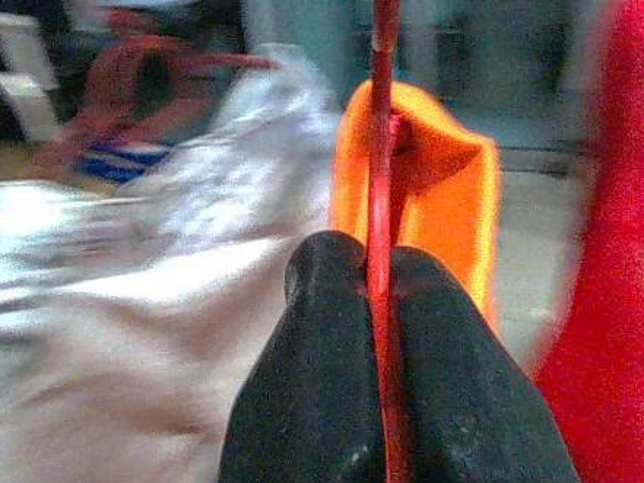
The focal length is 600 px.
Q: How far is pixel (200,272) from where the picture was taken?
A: ~0.423 m.
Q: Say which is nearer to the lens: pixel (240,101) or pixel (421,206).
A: Pixel (421,206).
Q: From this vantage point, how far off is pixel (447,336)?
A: ~0.071 m.
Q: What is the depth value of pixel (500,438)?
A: ~0.061 m.
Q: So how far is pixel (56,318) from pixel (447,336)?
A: ~0.332 m.
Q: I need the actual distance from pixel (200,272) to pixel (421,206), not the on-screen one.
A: ~0.300 m.
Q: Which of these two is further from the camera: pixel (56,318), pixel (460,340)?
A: Pixel (56,318).
